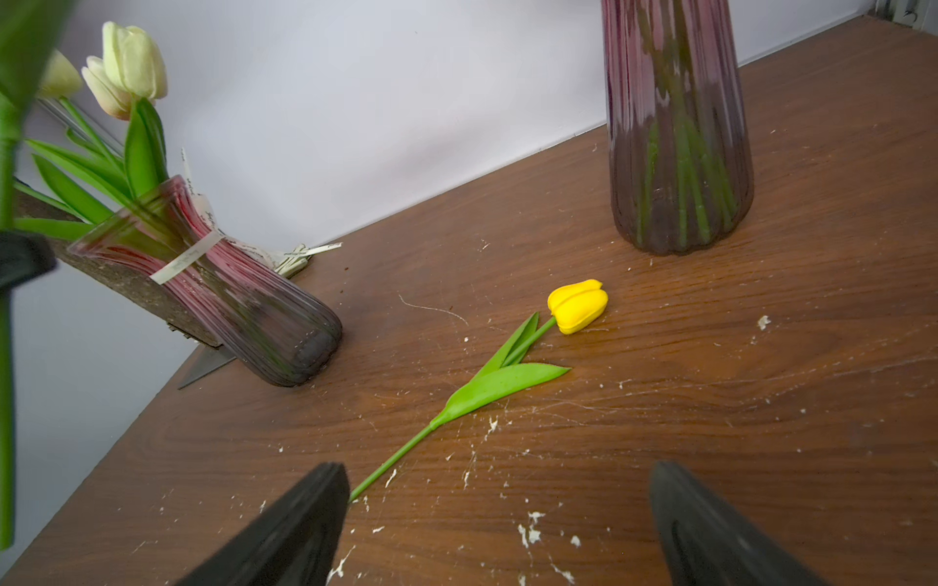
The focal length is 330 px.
Measuring horizontal pixel position from the image's left edge, is the cream tulip @ (135, 68) nearer to that edge than the yellow tulip @ (578, 302)? Yes.
Suppose a pointer is wrongly resting on the yellow tulip @ (578, 302) instead of the cream tulip @ (135, 68). To fix it, should it slide right or left in the picture? Left.
